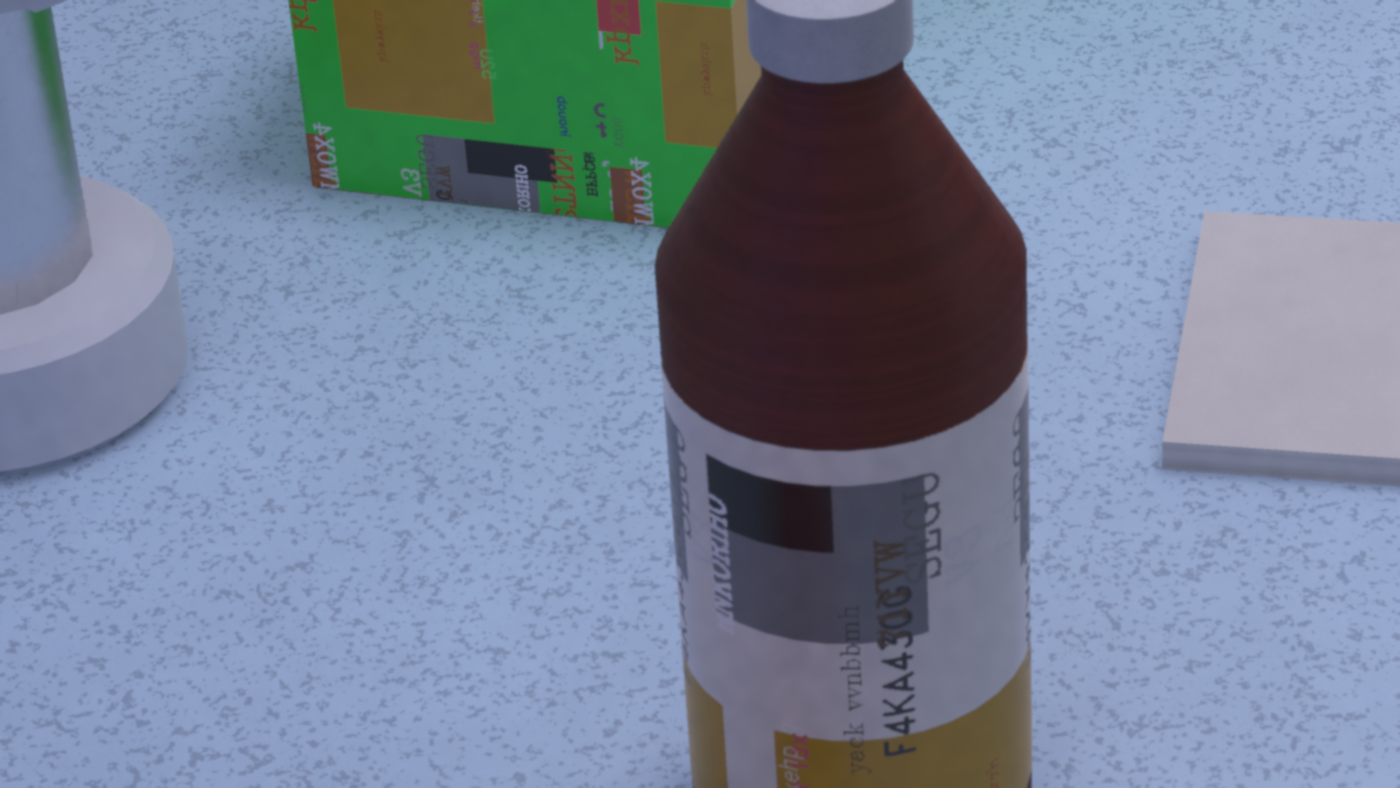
> Estimate the real-world distance between the bottle near <848, 429> and the point at <203, 62>. I need it in cm. Reply in plain English.
The distance of the bottle near <848, 429> from the point at <203, 62> is about 42.0cm.
> How far is the bottle near <848, 429> from me, looking through this camera, in cm? Reply in plain English.
The bottle near <848, 429> has a depth from the camera of 72.1cm.
> Distance of the point at <1258, 344> from the lens, in cm? Reply in plain English.
In camera coordinates, the point at <1258, 344> has a depth of 93.9cm.
> Could you estimate how far the point at <1232, 79> is from the camera, in cm? Reply in plain English.
The camera sees the point at <1232, 79> at a depth of 105.6cm.
> Is the separation between the point at <926, 743> and the camera under 40cm? (Y/N)
N
> What distance is the point at <33, 155> from the camera at, in cm? Reply in plain English.
The distance between the lens and the point at <33, 155> is 91.5cm.
> how far away is the point at <203, 62> from the camera in this shot
I need it in cm. Reply in plain English.
The image puts the point at <203, 62> at a depth of 109.5cm.
